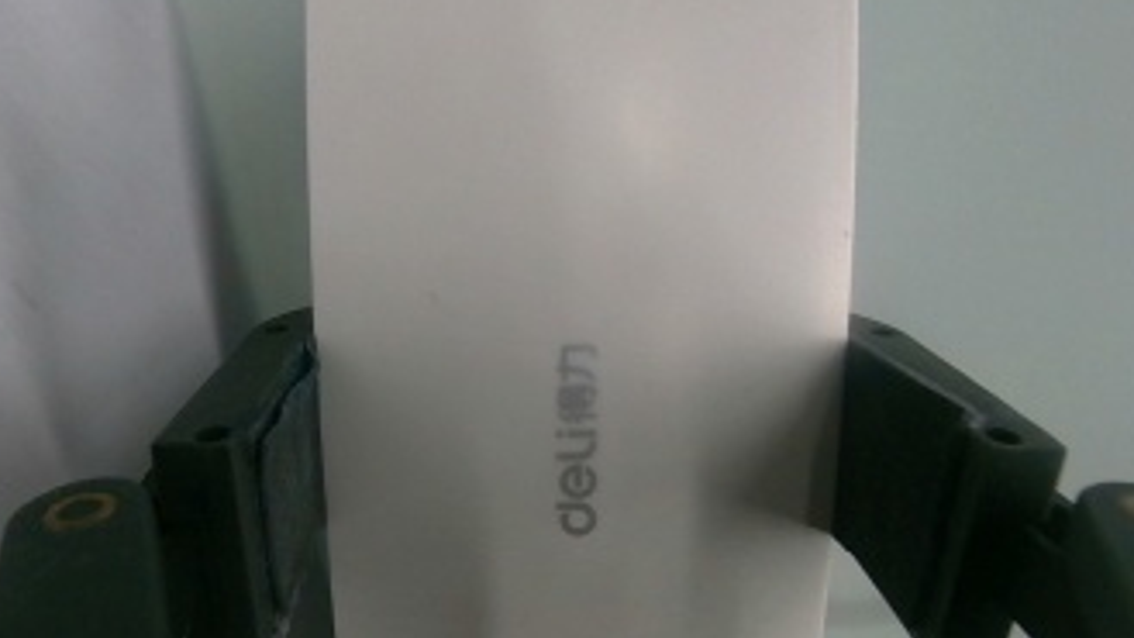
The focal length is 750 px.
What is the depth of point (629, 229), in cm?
8.5
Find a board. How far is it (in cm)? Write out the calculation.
Position in the image: (584, 81)
Opposite edges: (318, 341), (842, 341)
Apparent size = 842 − 318 = 524 px
Physical size ≈ 6.1 cm
Depth = focal length × physical size / apparent size = 750 × 6.1 / 524 = 8.7 cm
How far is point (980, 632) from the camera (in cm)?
7.4
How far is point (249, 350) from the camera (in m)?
0.086
